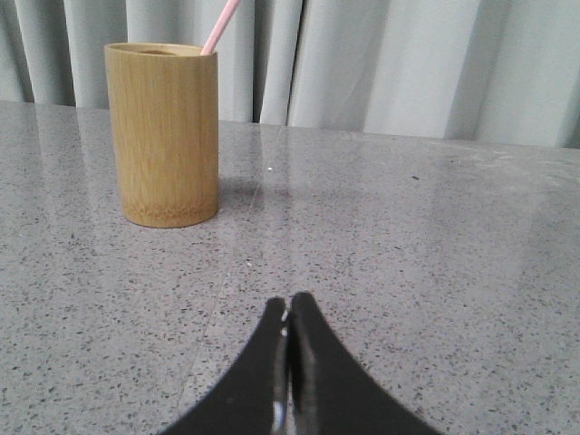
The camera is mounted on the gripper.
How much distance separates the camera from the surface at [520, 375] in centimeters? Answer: around 22.9cm
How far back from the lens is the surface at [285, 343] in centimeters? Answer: around 8.9cm
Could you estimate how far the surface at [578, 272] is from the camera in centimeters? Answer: around 33.0cm
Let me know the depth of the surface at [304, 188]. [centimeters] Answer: around 44.7cm
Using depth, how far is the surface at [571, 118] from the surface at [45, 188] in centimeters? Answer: around 68.7cm
